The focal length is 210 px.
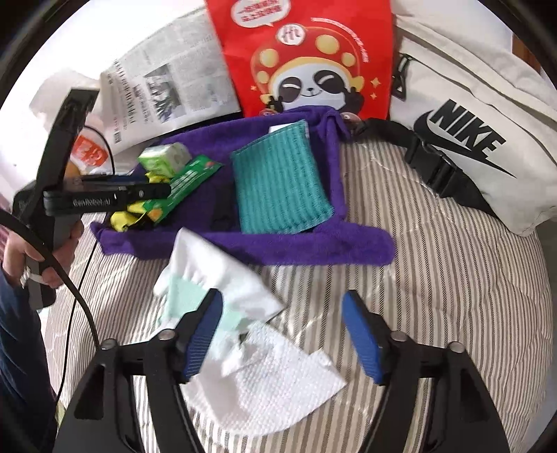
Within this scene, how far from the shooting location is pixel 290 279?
0.620ft

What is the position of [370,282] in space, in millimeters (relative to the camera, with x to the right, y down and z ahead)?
(76, 40, 174)

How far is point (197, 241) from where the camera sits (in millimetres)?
177

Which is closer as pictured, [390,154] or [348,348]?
[348,348]

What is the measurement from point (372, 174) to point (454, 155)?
0.110m

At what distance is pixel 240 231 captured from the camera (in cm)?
22.1

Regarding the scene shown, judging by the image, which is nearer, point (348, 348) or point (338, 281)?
point (348, 348)

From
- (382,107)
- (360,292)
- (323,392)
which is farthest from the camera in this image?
(382,107)

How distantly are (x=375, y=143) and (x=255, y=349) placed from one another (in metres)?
0.293

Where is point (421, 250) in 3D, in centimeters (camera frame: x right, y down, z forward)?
(13.4, 1.3, 17.6)

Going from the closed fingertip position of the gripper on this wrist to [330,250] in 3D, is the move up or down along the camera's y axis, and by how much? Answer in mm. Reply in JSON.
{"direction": "up", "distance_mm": 25}

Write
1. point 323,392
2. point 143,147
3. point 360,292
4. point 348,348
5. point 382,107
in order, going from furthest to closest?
point 143,147 > point 382,107 > point 360,292 > point 348,348 > point 323,392

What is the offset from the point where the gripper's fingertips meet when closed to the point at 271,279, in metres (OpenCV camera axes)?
(-0.012, 0.003, 0.063)

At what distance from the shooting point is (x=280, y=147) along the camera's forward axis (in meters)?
0.204

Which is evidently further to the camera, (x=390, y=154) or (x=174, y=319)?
(x=390, y=154)

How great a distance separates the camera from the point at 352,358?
14.4 cm

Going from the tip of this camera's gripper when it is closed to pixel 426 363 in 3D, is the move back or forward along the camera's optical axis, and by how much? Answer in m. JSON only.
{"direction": "back", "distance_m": 0.071}

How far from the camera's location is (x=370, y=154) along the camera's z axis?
10.04 inches

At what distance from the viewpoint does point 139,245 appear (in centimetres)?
21.4

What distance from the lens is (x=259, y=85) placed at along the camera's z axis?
9.84 inches

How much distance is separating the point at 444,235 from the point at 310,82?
25.0 centimetres

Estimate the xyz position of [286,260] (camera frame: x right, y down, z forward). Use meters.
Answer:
(0.003, 0.021, 0.189)

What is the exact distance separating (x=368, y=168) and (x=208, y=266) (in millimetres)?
212

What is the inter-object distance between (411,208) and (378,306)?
11.6 cm

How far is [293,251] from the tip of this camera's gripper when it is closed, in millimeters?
55

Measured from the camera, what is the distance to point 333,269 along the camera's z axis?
185mm

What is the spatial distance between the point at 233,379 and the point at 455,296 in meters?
0.208
